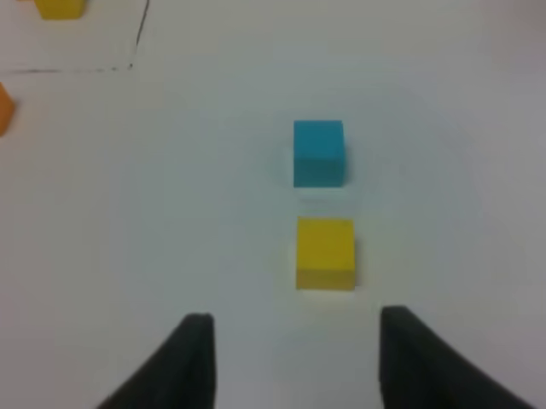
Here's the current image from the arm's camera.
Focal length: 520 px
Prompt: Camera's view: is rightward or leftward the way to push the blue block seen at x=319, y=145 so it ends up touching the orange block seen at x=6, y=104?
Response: Leftward

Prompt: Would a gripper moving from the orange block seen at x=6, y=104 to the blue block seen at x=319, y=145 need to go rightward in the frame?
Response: Yes

